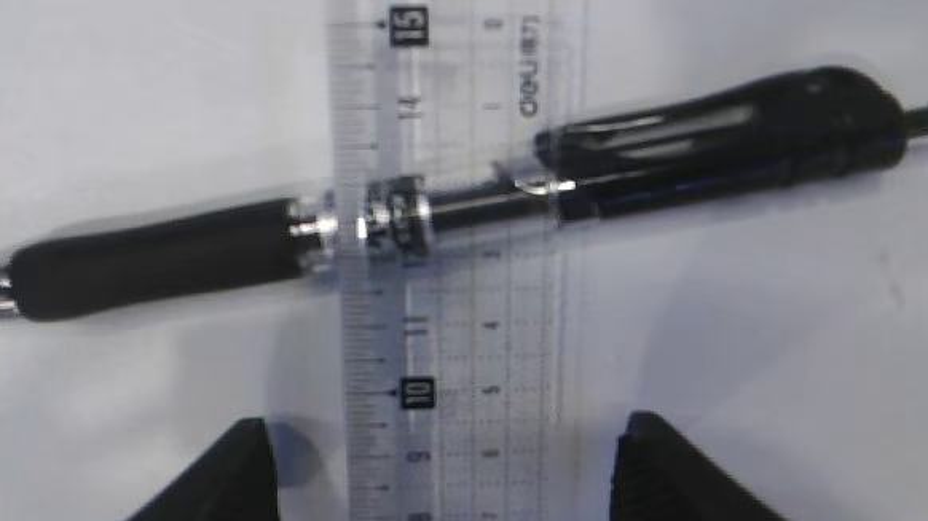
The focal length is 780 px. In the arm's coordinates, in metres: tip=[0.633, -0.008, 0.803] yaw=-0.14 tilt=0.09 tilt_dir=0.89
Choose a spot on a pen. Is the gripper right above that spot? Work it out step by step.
Pen: pixel (794, 128)
Where the gripper would land: (441, 438)
Error right in the picture ~ 0.048 m
Error up in the picture ~ 0.047 m
Picture right, in the arm's axes = (cos(yaw), sin(yaw)) = (cos(-0.14), sin(-0.14)) = (0.990, -0.140)
Picture up, in the arm's axes = (-sin(yaw), cos(yaw)) = (0.140, 0.990)
Move = error right * picture right + error up * picture up = 0.048 * (0.990, -0.140) + 0.047 * (0.140, 0.990) = (0.054, 0.040) m
Goal = tip + move = (0.633, -0.008) + (0.054, 0.040) = (0.687, 0.032) m
Length of the move = sqrt(0.054**2 + 0.040**2) = 0.067 m
Lined up (within 0.02 m)? 0.067 >= 0.02, so no
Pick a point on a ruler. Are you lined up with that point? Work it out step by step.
Ruler: pixel (458, 58)
Where the gripper would land: (441, 438)
Error right in the picture ~ 0.003 m
Error up in the picture ~ 0.056 m
Picture right, in the arm's axes = (cos(yaw), sin(yaw)) = (cos(-0.14), sin(-0.14)) = (0.990, -0.140)
Picture up, in the arm's axes = (-sin(yaw), cos(yaw)) = (0.140, 0.990)
Move = error right * picture right + error up * picture up = 0.003 * (0.990, -0.140) + 0.056 * (0.140, 0.990) = (0.011, 0.055) m
Goal = tip + move = (0.633, -0.008) + (0.011, 0.055) = (0.644, 0.047) m
Length of the move = sqrt(0.011**2 + 0.055**2) = 0.056 m
Lined up (within 0.02 m)? 0.056 >= 0.02, so no
